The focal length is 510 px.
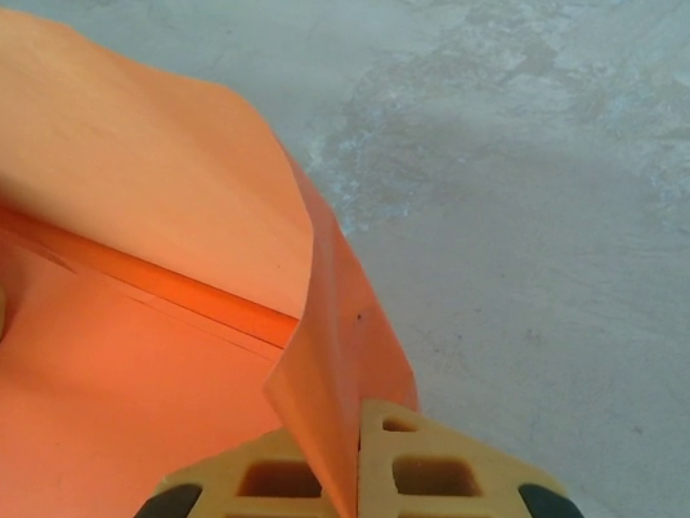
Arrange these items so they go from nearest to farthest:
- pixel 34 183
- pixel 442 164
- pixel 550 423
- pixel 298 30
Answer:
pixel 34 183 < pixel 550 423 < pixel 442 164 < pixel 298 30

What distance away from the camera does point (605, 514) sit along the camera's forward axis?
0.21 meters

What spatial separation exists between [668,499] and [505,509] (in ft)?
0.64

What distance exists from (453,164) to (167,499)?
0.27 meters

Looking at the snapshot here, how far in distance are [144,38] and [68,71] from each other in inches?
15.69

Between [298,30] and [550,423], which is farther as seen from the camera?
[298,30]

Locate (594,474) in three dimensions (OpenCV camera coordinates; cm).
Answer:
(10.5, 9.1, 21.3)

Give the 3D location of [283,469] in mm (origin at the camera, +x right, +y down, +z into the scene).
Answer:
(-9, 30, 74)

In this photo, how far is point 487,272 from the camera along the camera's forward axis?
265mm

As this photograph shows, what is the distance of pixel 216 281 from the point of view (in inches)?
4.50

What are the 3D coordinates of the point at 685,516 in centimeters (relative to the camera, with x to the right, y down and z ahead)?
(13.6, 10.2, 19.9)

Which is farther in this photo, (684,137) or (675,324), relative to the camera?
(684,137)

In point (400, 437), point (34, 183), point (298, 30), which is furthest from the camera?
point (298, 30)

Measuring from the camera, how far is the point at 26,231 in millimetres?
139

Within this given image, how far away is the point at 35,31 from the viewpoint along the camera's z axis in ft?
0.26

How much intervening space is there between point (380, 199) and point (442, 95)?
0.09 meters

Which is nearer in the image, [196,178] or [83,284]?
[196,178]

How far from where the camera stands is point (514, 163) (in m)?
0.29

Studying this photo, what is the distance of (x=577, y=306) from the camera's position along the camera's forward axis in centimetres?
24.6

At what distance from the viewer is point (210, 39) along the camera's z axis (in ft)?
1.34

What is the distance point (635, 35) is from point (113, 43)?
0.41 m

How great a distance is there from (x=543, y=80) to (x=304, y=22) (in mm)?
191

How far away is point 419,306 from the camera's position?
0.26 metres
